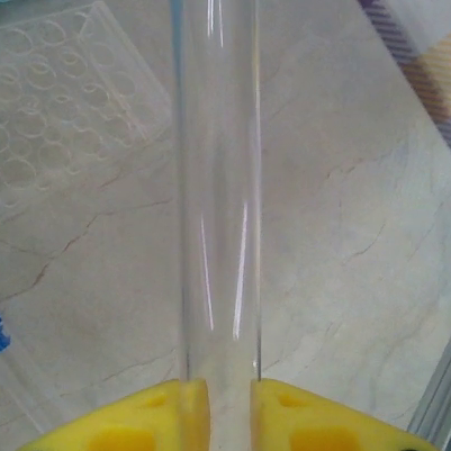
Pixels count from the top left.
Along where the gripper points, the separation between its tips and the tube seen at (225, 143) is 24 cm.
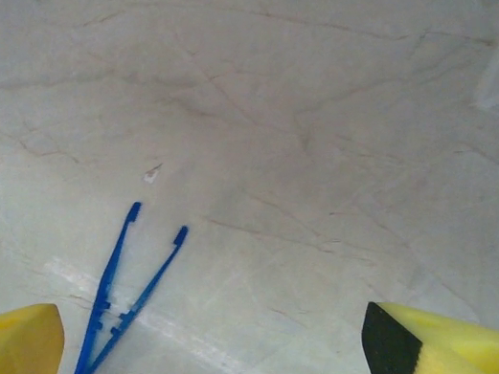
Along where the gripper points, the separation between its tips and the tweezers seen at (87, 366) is 5 cm.
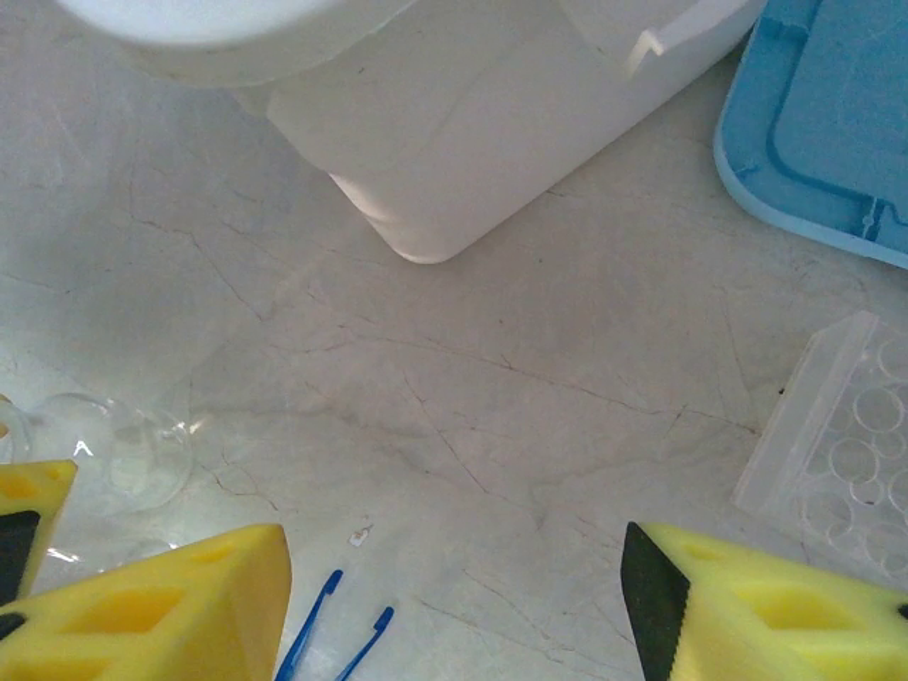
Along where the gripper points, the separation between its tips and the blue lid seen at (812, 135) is 18 cm.
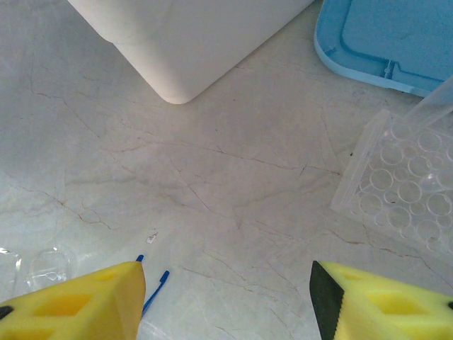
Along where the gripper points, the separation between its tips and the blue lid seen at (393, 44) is 19 cm.
